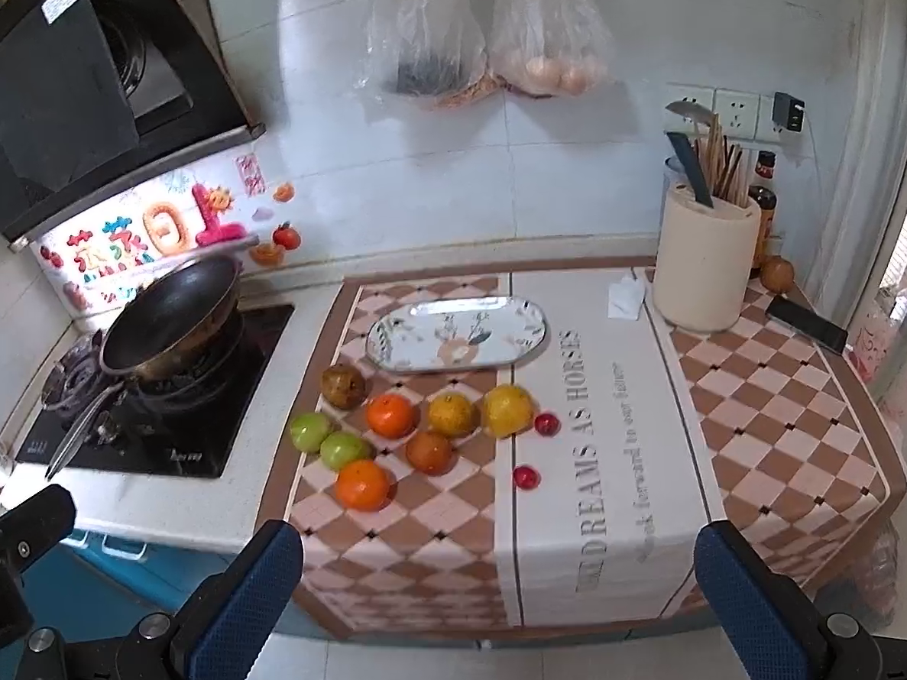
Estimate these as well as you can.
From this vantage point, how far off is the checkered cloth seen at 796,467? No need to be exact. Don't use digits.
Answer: twenty inches
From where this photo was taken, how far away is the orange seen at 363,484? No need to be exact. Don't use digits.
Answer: twenty-one inches
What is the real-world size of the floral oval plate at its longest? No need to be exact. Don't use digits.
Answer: eleven inches
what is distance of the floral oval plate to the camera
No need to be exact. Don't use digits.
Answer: twenty-nine inches
